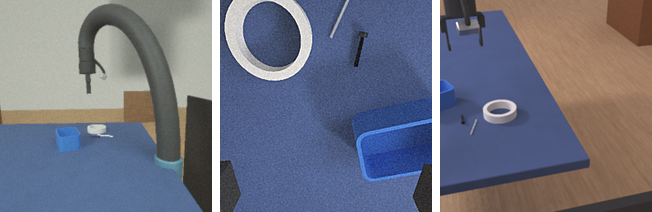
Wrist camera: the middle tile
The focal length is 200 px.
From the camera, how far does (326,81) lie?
28.8cm

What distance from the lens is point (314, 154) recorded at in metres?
0.339

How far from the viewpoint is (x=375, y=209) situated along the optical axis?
1.298 feet

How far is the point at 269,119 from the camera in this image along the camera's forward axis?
31.3cm

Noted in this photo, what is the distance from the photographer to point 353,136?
32.4 centimetres

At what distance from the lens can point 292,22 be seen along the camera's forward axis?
26.0cm

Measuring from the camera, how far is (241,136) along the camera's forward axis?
0.326 metres

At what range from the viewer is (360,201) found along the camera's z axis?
38.6 cm

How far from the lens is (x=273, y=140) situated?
1.079ft
